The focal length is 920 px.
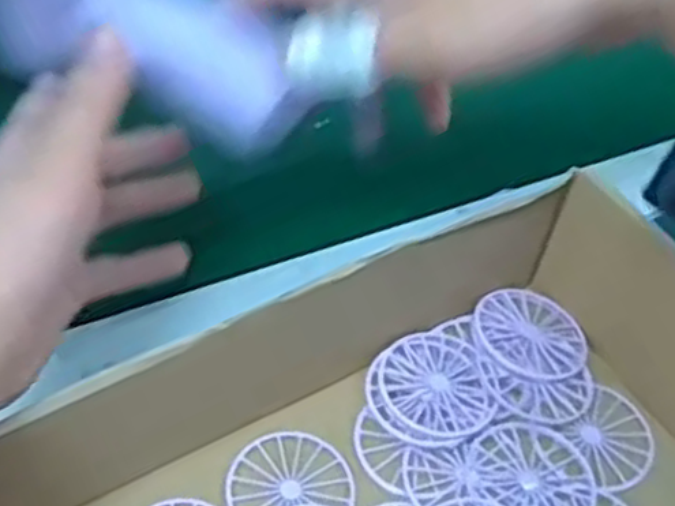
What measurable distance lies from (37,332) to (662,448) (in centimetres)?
26.2

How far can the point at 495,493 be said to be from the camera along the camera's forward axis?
0.370 m

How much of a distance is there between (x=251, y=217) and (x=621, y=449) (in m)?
0.184

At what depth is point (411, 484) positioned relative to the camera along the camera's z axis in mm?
372

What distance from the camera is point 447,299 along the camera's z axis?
42.8cm

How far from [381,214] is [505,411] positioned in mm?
101

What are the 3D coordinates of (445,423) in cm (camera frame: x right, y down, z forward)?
(4.4, 7.1, 38.4)

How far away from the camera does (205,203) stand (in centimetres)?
39.6

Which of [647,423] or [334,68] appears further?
[647,423]

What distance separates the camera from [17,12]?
1.219 feet

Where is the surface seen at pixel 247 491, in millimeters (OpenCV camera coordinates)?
(-36, 96, 366)

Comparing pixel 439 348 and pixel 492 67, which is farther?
pixel 439 348

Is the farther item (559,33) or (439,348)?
(439,348)

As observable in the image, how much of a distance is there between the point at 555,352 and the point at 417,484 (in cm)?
9.0

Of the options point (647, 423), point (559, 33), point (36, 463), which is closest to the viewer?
point (559, 33)

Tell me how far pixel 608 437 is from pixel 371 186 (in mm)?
147

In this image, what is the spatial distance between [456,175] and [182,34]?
14.0 centimetres

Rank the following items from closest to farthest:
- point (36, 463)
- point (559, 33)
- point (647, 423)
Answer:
point (559, 33), point (36, 463), point (647, 423)

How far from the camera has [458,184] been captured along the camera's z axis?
0.417 m

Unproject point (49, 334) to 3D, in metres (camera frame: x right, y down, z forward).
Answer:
(-0.100, 0.029, 0.314)

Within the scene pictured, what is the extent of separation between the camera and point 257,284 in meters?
0.431

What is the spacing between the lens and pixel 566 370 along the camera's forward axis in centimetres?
40.9

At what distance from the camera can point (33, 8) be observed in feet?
1.225
